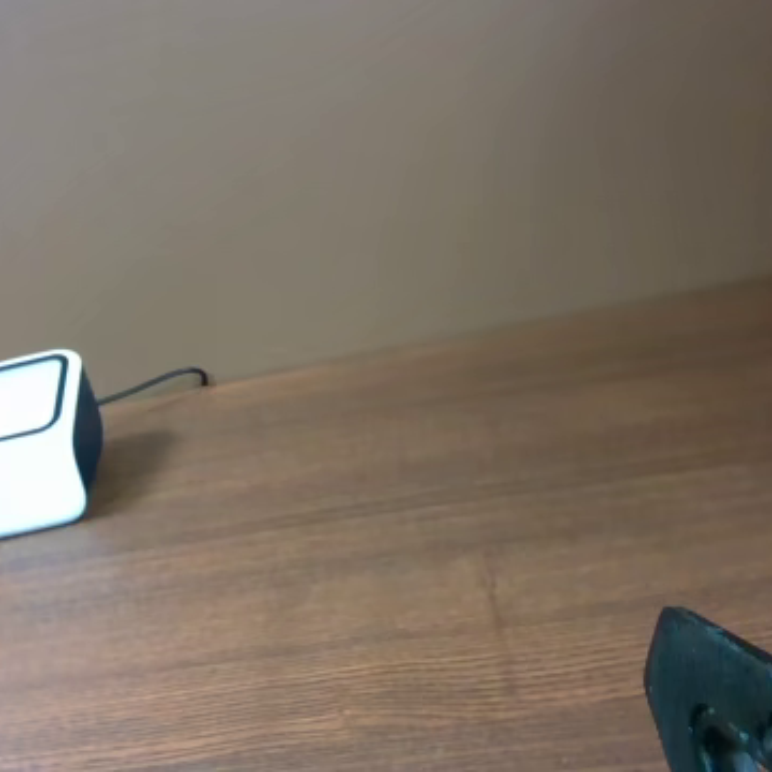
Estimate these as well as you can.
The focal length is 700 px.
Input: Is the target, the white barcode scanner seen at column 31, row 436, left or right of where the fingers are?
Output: left
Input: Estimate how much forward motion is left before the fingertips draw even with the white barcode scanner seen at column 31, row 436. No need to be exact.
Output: ~34 cm
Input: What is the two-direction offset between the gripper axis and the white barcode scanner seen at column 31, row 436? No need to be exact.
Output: left by 19 cm, down by 15 cm
